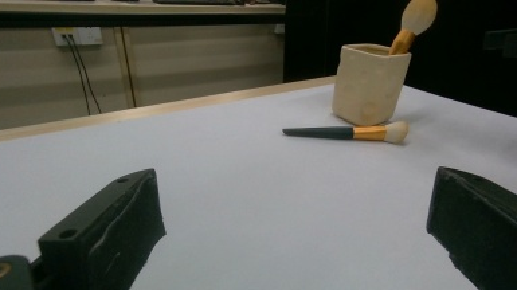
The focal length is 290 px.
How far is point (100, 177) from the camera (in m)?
0.303
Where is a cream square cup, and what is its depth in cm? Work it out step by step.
Position in the image: (372, 71)
Edge pixels: (335, 78), (399, 91)
Size in pixels = sqrt((399 - 335)**2 + (91 - 78)**2) = 65 px
Physical size ~ 9.5 cm
Depth = focal length * physical size / size in pixels = 290 * 9.5 / 65 = 42.4 cm
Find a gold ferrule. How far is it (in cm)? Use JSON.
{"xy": [373, 133], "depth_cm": 40.6}
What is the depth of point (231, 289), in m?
0.202
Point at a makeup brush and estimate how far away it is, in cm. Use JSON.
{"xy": [419, 14], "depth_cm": 39.3}
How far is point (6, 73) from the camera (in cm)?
111.6
